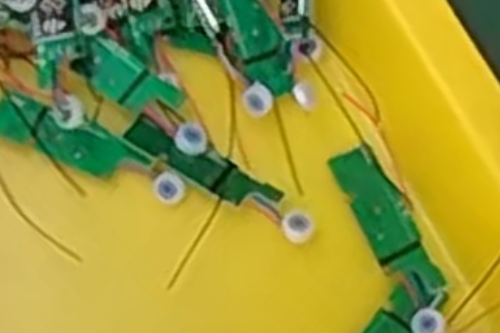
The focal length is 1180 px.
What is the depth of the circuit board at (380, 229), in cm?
29.2
